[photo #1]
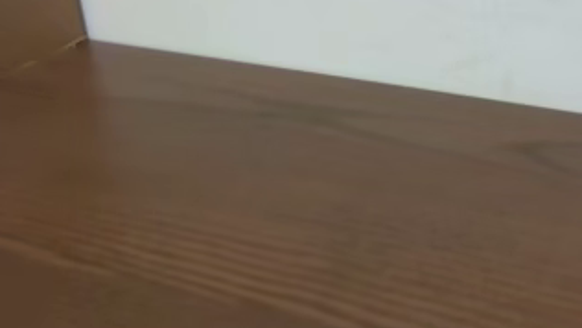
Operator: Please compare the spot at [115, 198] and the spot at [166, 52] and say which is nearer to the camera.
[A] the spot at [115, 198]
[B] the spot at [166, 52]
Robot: A
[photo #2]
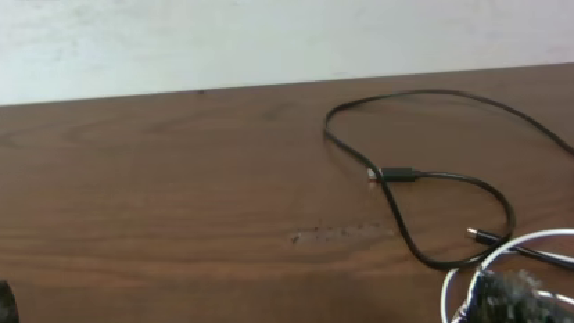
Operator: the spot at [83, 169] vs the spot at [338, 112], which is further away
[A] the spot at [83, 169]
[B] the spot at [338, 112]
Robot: B
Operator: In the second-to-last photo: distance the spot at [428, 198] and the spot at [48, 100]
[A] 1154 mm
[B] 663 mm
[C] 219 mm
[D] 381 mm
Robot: D
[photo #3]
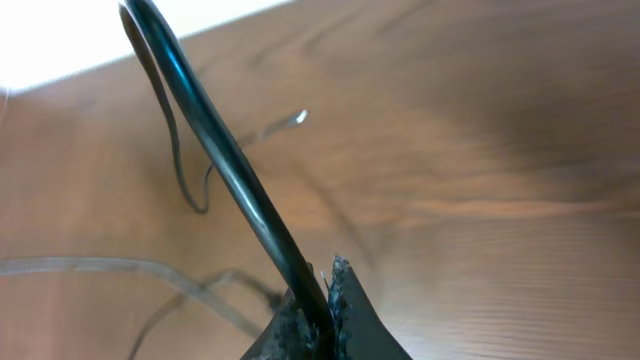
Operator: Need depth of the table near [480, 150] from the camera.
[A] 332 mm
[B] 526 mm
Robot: A
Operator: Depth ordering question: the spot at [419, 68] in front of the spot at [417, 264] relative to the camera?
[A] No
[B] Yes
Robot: A
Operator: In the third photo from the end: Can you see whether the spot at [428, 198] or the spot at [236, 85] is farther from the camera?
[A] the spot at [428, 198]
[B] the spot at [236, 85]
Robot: B
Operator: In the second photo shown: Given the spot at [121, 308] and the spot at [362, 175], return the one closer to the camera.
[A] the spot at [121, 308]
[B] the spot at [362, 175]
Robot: A
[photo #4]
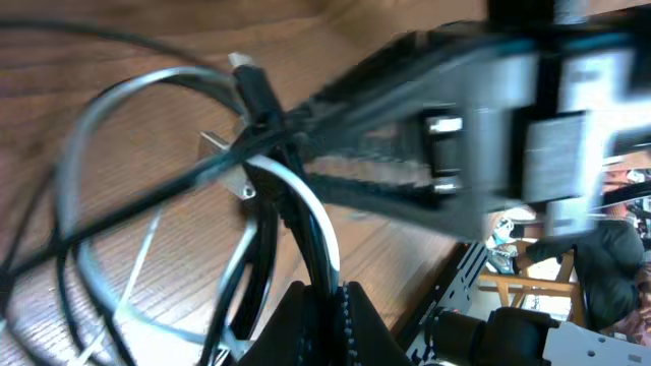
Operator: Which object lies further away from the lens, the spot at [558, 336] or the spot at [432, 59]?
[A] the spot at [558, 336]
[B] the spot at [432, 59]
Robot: A
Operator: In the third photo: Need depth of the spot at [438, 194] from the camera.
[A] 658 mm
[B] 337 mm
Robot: B
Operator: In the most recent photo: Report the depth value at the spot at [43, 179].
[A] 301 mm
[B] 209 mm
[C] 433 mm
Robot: B
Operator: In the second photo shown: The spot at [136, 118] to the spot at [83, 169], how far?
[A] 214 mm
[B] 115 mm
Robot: B
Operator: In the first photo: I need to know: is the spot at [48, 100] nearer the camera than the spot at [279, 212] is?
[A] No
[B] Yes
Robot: A
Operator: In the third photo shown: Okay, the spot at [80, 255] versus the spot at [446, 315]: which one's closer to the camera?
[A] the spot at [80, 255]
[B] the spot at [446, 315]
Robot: B
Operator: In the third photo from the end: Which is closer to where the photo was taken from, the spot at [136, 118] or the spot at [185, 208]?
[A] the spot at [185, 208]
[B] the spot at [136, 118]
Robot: A
